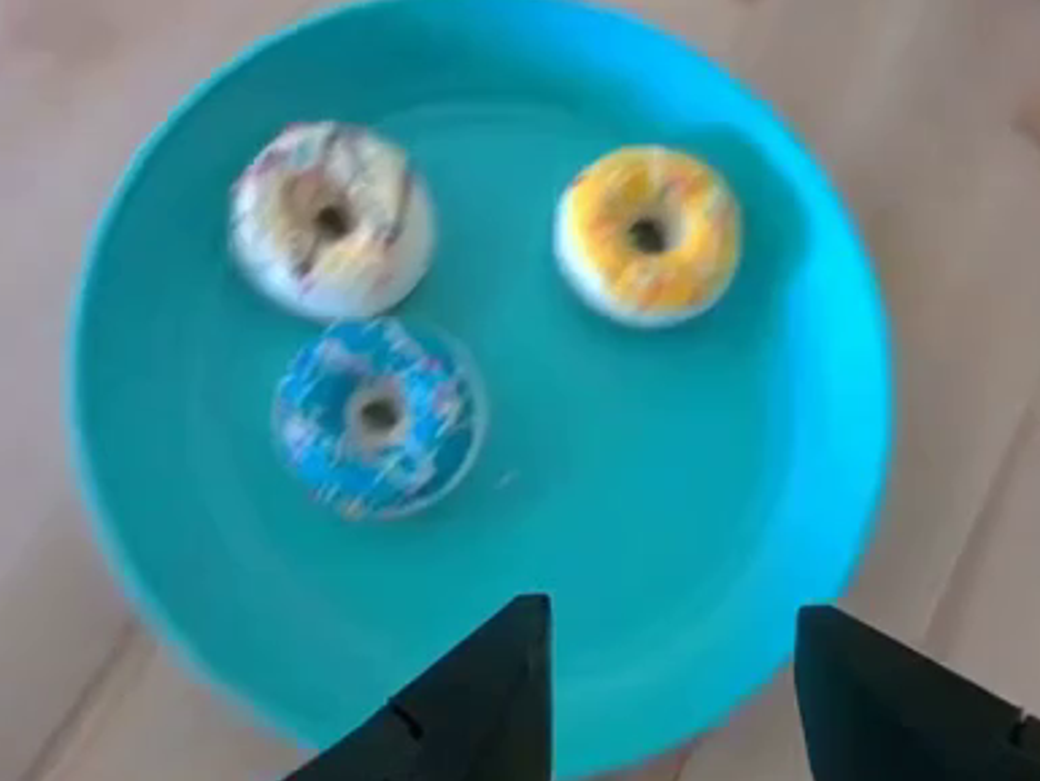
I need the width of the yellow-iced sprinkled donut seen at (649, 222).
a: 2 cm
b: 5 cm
b: 5 cm

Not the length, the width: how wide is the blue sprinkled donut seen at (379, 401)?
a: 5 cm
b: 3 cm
a: 5 cm

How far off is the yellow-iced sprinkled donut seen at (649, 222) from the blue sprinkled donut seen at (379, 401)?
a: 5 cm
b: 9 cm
b: 9 cm

